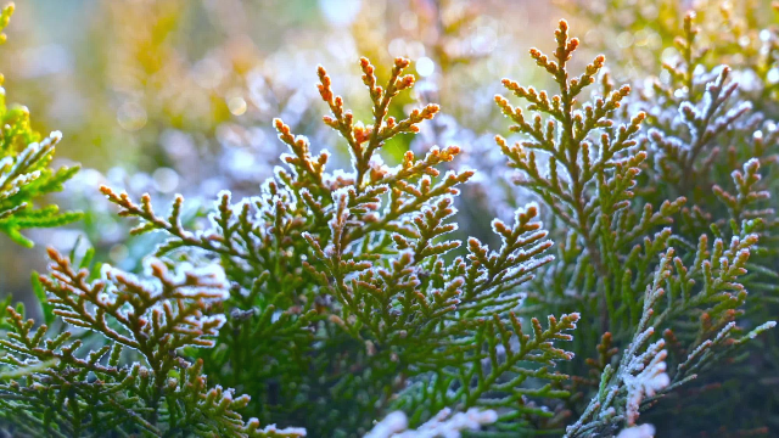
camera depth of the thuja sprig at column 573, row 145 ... 0.22 metres
